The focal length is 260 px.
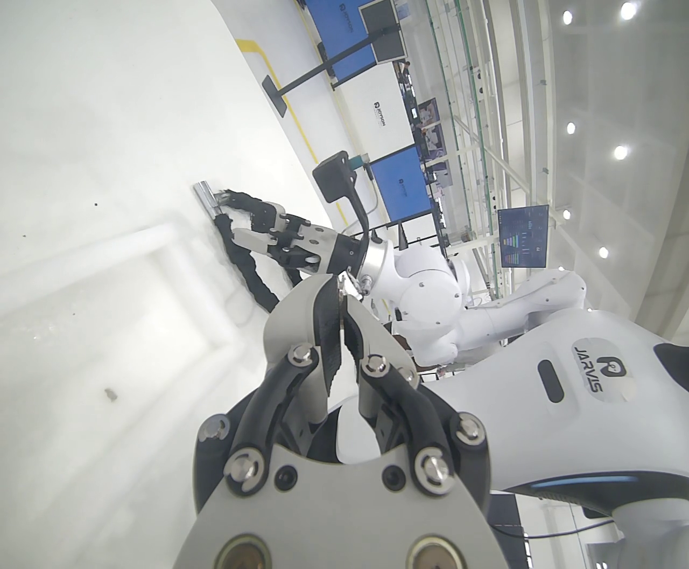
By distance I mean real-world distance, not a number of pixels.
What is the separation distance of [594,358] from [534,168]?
526.0cm

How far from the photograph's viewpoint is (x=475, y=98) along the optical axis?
14.302 ft

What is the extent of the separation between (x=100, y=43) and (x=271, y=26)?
10.480ft

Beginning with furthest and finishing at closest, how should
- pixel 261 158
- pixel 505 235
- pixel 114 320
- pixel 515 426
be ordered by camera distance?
pixel 505 235, pixel 261 158, pixel 515 426, pixel 114 320

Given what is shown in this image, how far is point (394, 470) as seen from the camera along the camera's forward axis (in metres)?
0.061

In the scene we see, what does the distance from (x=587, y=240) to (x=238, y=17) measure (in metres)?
5.275

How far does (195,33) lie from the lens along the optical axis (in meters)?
0.403

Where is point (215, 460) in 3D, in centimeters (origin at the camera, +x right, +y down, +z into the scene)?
(-3.3, 4.4, 6.6)

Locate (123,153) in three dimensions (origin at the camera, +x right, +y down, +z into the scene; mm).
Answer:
(-236, -154, 264)

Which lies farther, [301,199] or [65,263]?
[301,199]

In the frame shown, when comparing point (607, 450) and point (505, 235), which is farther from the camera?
point (505, 235)

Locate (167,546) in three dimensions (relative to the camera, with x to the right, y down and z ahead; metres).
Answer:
(-0.153, 0.221, 0.205)

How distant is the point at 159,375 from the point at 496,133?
19.899 feet

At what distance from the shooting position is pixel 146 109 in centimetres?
29.8

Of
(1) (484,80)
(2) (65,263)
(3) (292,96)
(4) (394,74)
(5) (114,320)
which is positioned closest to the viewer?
(2) (65,263)

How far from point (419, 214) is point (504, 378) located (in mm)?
3947

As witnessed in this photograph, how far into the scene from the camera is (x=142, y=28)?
310mm

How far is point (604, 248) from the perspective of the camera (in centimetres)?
355.2

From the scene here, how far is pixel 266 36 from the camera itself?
2.230 meters

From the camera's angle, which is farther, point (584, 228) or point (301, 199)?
point (584, 228)

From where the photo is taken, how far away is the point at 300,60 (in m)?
2.876

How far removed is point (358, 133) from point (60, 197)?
4.346 metres

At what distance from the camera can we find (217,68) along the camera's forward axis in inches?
17.40
